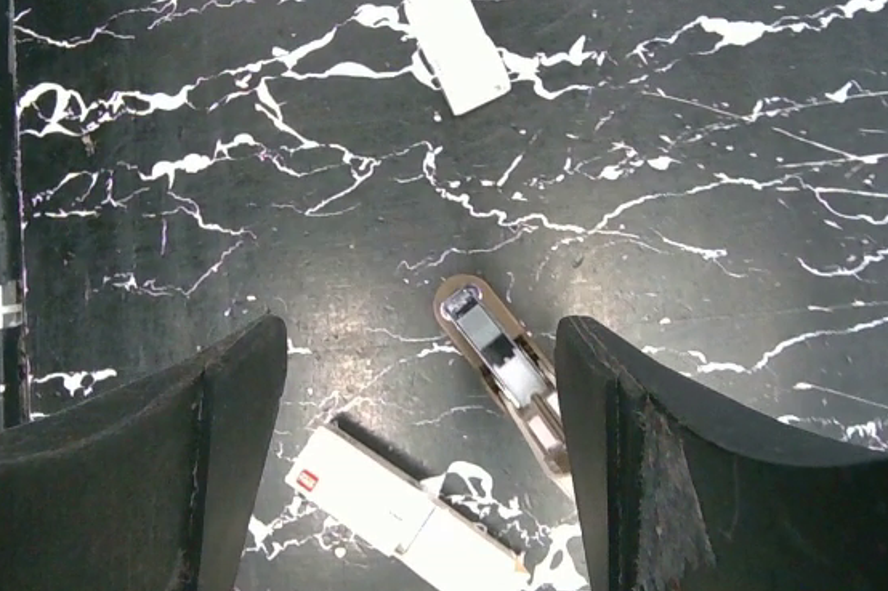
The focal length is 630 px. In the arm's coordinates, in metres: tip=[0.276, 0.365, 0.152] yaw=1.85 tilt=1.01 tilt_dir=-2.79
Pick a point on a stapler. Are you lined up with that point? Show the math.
Stapler: pixel (499, 364)
Going straight down, the gripper lands at: (458, 331)
Error right in the picture: about 0.017 m
Error up in the picture: about -0.013 m
Picture right, in the arm's axes = (cos(yaw), sin(yaw)) = (cos(1.85), sin(1.85)) = (-0.276, 0.961)
Picture up, in the arm's axes = (-sin(yaw), cos(yaw)) = (-0.961, -0.276)
Move = error right * picture right + error up * picture up = 0.017 * (-0.276, 0.961) + (-0.013) * (-0.961, -0.276) = (0.008, 0.020) m
New position = tip + move = (0.276, 0.365) + (0.008, 0.020) = (0.284, 0.385) m
Length of the move = sqrt(0.008^2 + 0.020^2) = 0.022 m
Lined up (within 0.02 m)? 0.022 >= 0.02, so no
